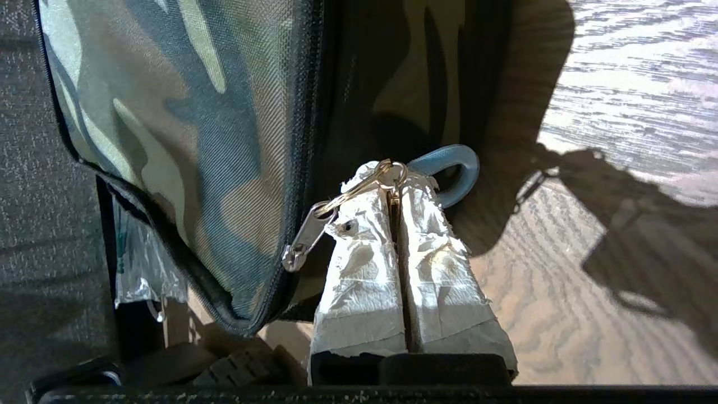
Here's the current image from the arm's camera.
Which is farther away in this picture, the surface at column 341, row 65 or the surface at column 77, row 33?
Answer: surface at column 77, row 33
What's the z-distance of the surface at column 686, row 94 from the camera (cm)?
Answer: 17.9
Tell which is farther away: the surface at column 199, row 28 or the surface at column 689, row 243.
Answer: surface at column 689, row 243
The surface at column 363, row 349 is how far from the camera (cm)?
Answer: 7.4
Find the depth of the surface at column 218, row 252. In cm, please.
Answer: 19.7
